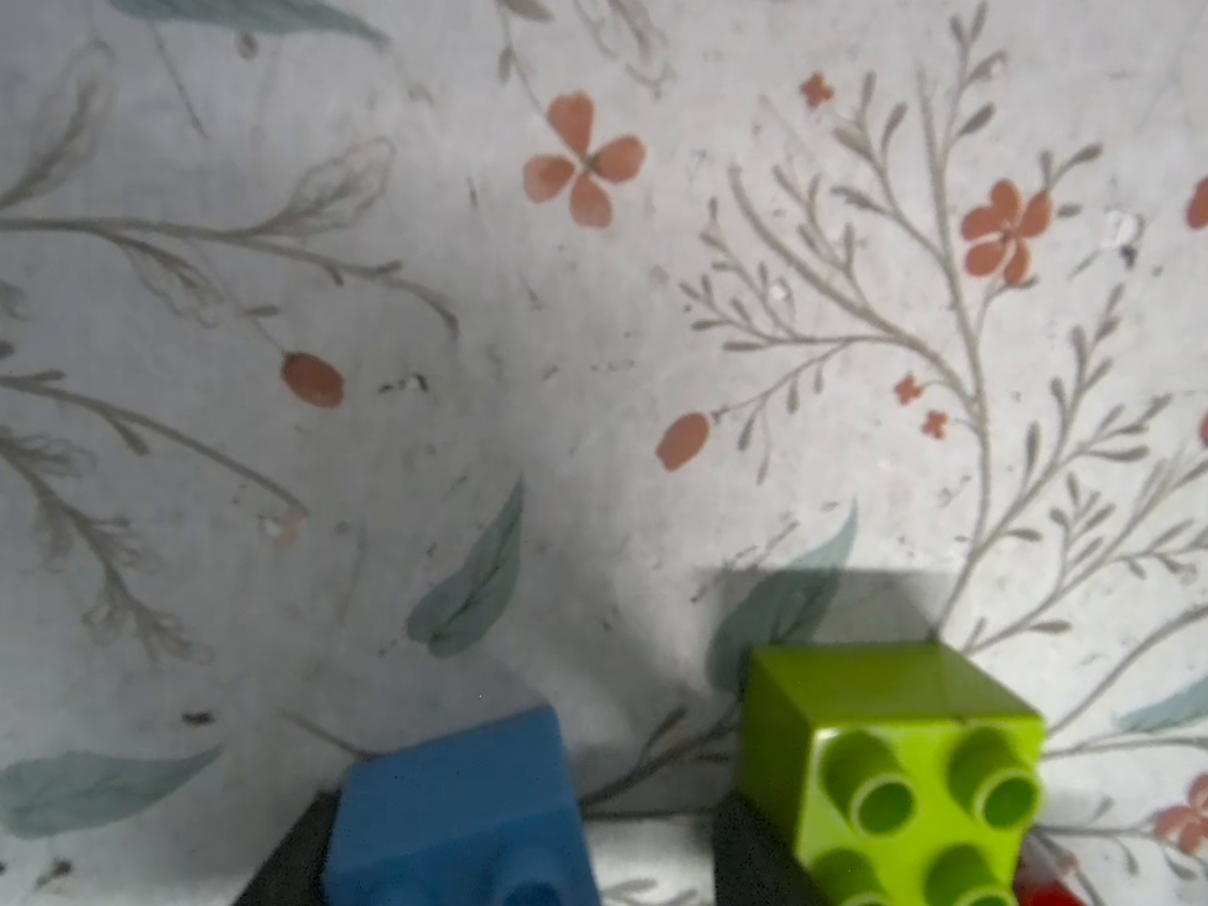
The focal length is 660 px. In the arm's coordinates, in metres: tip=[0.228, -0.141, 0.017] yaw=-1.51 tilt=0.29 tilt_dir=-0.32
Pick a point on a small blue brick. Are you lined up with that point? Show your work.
Small blue brick: at (460, 878)
Where the gripper would land: (526, 828)
Offset right in the picture ≈ -0.010 m
Offset up in the picture ≈ 0.007 m, ignoring height (the point only appears below the landing spot because of the viewpoint)
Picture right, in the arm's axes = (cos(yaw), sin(yaw)) = (cos(-1.51), sin(-1.51)) = (0.061, -0.998)
Picture up, in the arm's axes = (-sin(yaw), cos(yaw)) = (0.998, 0.061)
Move = offset right · picture right + offset up · picture up = -0.010 · (0.061, -0.998) + 0.007 · (0.998, 0.061) = (0.006, 0.010) m
Goal = tip + move = (0.228, -0.141) + (0.006, 0.010) = (0.234, -0.131) m
Length of the move = √(0.006² + 0.010²) = 0.012 m
Lined up (within 0.02 m)? 0.012 < 0.02, so yes
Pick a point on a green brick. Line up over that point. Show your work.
Green brick: at (897, 785)
Where the gripper would land: (526, 828)
Offset right in the picture ≈ 0.045 m
Offset up in the picture ≈ 0.014 m
Picture right, in the arm's axes = (cos(yaw), sin(yaw)) = (cos(-1.51), sin(-1.51)) = (0.061, -0.998)
Picture up, in the arm's axes = (-sin(yaw), cos(yaw)) = (0.998, 0.061)
Move = offset right · picture right + offset up · picture up = 0.045 · (0.061, -0.998) + 0.014 · (0.998, 0.061) = (0.017, -0.044) m
Goal = tip + move = (0.228, -0.141) + (0.017, -0.044) = (0.245, -0.185) m
Length of the move = √(0.017² + (-0.044)²) = 0.047 m
Already lined up (within 0.02 m)? 0.047 ≥ 0.02, so no
